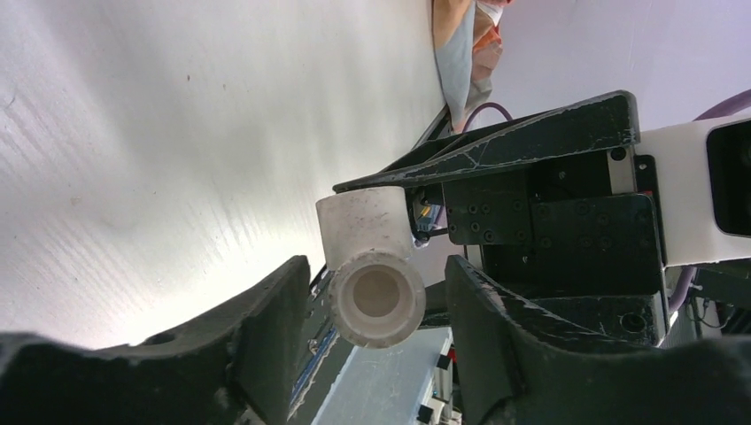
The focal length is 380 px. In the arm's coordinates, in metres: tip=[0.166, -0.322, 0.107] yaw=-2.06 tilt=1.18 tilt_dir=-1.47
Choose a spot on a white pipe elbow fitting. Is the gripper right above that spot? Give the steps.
White pipe elbow fitting: at (373, 266)
Going straight down, the gripper lands at: (198, 222)
Error right in the image ≈ -0.014 m, ignoring height (the point only appears right of the landing spot because of the viewpoint)
Error up in the image ≈ 0.006 m, ignoring height (the point only appears below the landing spot because of the viewpoint)
Image right, in the arm's axes = (cos(yaw), sin(yaw)) = (cos(-2.06), sin(-2.06)) = (-0.470, -0.883)
Image up, in the arm's axes = (-sin(yaw), cos(yaw)) = (0.883, -0.470)
Move = error right * image right + error up * image up = -0.014 * (-0.470, -0.883) + 0.006 * (0.883, -0.470) = (0.012, 0.010) m
New position = tip + move = (0.166, -0.322) + (0.012, 0.010) = (0.178, -0.312) m
Length of the move = sqrt(0.012^2 + 0.010^2) = 0.016 m
Lined up (within 0.02 m)? 0.016 < 0.02, so yes
